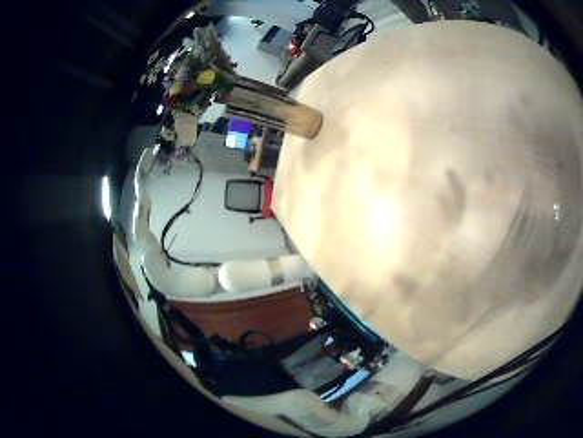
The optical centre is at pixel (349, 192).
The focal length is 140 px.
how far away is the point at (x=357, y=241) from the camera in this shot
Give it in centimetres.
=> 23.1cm
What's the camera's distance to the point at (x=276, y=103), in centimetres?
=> 27.3cm
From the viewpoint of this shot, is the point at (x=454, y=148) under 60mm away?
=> no
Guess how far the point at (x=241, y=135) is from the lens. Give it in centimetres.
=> 159.1cm
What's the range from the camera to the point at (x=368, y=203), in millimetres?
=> 222mm
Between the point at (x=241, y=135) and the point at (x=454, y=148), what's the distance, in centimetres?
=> 240.9cm
